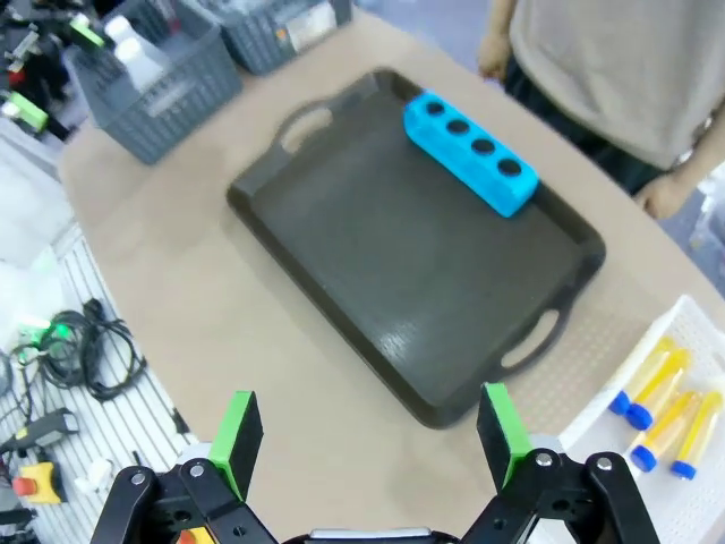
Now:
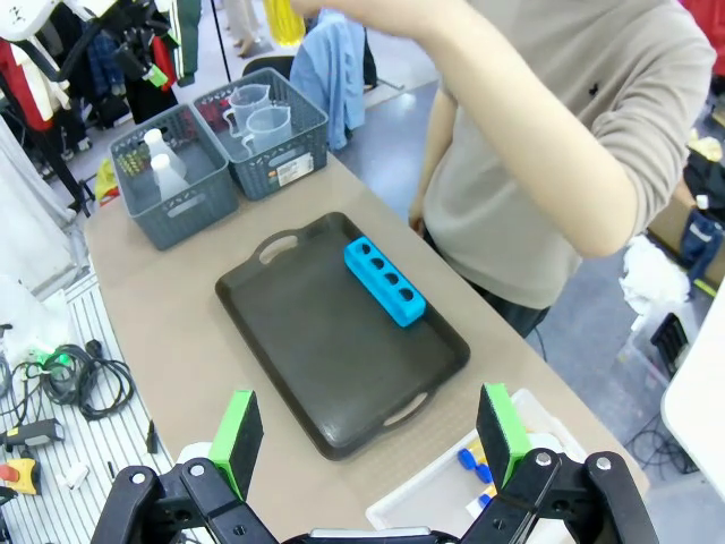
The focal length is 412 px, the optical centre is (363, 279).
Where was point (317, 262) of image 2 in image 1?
[366, 139]
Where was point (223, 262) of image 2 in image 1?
[233, 162]
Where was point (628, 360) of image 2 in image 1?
[701, 246]
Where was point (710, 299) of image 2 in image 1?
out of view
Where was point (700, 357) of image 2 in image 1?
out of view
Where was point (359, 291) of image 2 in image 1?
[434, 171]
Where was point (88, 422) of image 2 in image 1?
[102, 404]
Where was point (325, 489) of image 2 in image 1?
[428, 467]
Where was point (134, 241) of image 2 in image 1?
[115, 164]
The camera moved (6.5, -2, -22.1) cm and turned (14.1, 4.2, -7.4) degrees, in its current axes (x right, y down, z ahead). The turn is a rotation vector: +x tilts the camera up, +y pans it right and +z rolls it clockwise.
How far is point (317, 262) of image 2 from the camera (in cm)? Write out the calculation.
In image 1: (366, 139)
Lens distortion: small
Corrected for the turn = (366, 139) rotated by (-14.1, -4.2, 7.4) degrees = (347, 245)
Shift in x = 347 − 317 = 30 px
Pixels from centre = 347 − 363 = -16 px
Depth = (focal length × move right − pixels from centre × move ahead) ÷ shift = (412 × 6.5 − (-16) × (-22.1)) ÷ 30 = (2678 − 353.6) ÷ 30 = 2324.4 ÷ 30 = 77.5 cm
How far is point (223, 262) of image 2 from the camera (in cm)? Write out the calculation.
In image 1: (233, 162)
Lens distortion: too large to triangulate
Estimated depth ≈ 77.7 cm
